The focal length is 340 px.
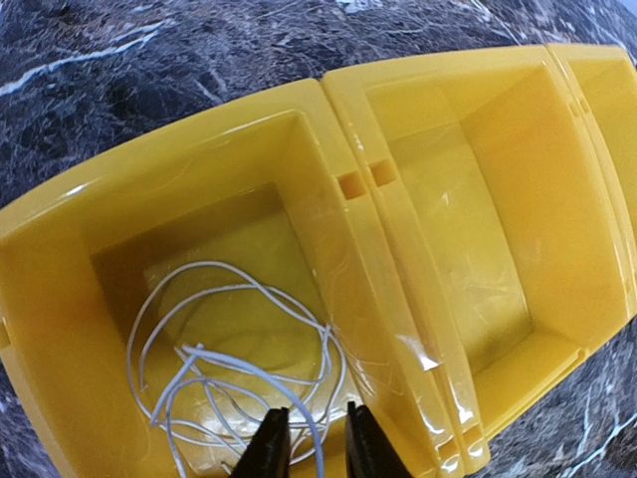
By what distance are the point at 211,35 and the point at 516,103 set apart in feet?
0.561

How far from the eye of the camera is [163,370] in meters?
0.145

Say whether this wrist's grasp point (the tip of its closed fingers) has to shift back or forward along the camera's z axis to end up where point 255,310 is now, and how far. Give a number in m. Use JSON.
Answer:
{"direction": "forward", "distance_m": 0.065}

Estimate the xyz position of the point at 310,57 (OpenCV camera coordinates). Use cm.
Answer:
(0.0, -10.5, 17.8)

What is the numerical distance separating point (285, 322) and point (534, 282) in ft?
0.486

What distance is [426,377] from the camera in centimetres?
9.0

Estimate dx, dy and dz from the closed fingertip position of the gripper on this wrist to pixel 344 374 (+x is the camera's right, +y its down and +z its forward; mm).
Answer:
(15, 13, 68)

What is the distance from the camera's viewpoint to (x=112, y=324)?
14.3 cm

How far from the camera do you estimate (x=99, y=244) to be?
0.134m

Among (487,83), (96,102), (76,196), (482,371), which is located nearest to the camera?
(76,196)

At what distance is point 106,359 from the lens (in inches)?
4.69

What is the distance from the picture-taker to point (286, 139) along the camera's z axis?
105mm

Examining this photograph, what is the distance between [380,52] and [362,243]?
0.154m

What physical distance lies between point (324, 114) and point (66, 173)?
74 millimetres

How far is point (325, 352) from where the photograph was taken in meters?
0.158

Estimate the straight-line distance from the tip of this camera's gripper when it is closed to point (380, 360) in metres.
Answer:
0.028

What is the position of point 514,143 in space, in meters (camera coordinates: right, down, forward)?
(0.109, -0.051, 0.155)

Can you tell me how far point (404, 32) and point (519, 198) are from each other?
5.09 inches

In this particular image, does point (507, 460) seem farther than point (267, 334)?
Yes

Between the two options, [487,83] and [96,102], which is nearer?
[487,83]

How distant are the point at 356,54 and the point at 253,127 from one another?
0.435 ft

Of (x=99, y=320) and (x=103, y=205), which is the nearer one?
(x=103, y=205)

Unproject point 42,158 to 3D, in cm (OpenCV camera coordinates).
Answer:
(-14.9, -4.5, 14.6)

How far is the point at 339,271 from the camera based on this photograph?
0.114 meters

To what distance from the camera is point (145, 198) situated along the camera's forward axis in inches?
4.12

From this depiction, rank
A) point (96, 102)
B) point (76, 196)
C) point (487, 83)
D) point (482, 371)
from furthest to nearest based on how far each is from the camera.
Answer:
point (482, 371), point (96, 102), point (487, 83), point (76, 196)

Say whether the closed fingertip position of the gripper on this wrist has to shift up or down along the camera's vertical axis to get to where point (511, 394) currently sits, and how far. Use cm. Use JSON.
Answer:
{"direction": "down", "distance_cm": 2.5}
